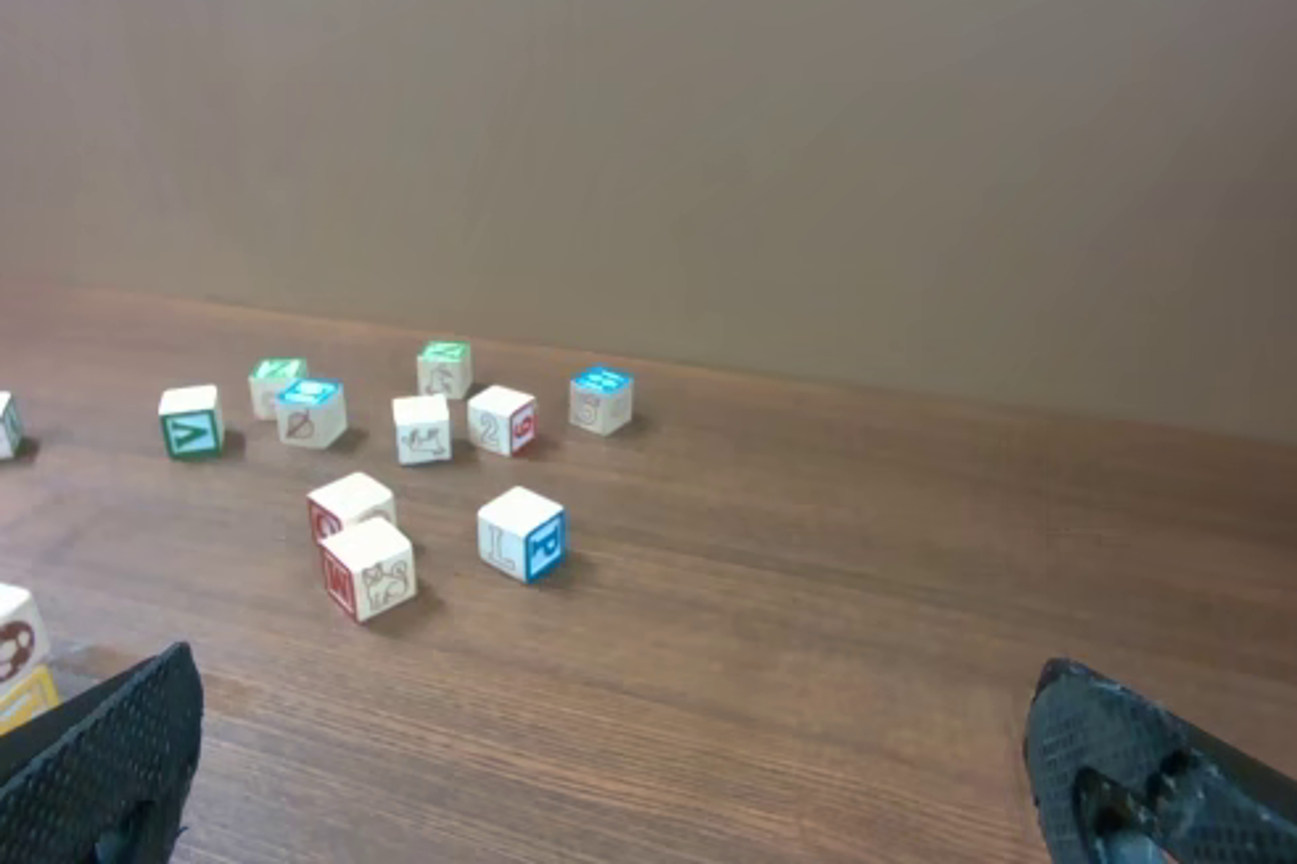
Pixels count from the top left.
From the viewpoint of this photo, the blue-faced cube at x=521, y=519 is 0.399 m away.
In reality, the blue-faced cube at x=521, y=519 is 0.045 m wide.
